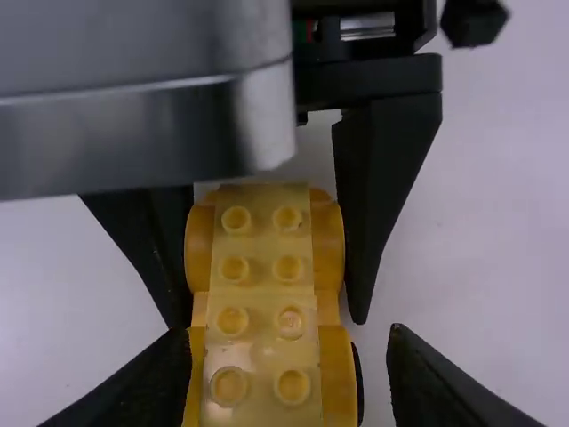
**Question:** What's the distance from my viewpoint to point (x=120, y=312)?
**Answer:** 5.5 inches.

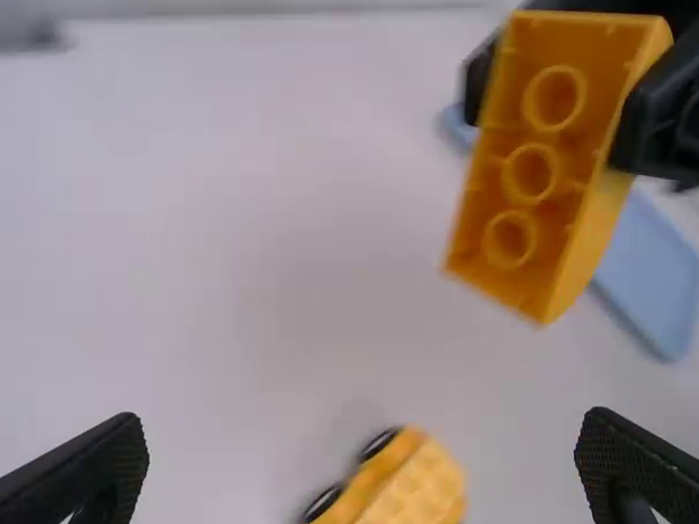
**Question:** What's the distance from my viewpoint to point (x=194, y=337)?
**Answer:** 10.4 inches.

